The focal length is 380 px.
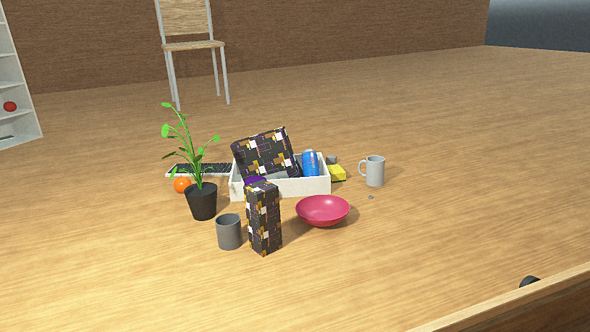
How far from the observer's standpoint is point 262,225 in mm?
1057

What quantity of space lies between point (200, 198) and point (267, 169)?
1.010ft

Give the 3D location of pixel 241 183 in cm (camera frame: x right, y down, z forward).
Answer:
(-19.9, 6.3, 140.1)

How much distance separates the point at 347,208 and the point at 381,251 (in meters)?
0.209

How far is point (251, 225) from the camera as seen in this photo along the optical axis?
42.95 inches

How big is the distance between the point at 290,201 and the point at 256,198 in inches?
15.64

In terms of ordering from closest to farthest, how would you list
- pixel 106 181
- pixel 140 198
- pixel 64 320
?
pixel 64 320 → pixel 140 198 → pixel 106 181

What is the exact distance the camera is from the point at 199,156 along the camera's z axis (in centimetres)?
113.9

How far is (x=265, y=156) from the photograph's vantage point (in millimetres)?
1447

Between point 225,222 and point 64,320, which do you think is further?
point 225,222

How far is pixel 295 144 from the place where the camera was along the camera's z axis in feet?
6.555

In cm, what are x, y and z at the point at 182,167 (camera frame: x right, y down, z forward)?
(-51.7, 0.8, 172.6)

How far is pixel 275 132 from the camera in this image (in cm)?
141.2

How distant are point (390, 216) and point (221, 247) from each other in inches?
22.07

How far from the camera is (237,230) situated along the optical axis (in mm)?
1121

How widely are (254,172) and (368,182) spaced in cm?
44.7

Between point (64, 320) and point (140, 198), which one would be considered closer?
point (64, 320)

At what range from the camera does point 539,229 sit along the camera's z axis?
3.815 ft

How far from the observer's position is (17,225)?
1.331 metres

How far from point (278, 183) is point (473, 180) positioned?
760 millimetres

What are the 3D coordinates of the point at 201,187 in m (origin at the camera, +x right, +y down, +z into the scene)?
(-0.320, 0.073, 1.295)

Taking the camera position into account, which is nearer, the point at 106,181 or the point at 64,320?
the point at 64,320

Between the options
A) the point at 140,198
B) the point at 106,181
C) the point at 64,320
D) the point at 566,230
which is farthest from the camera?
the point at 106,181
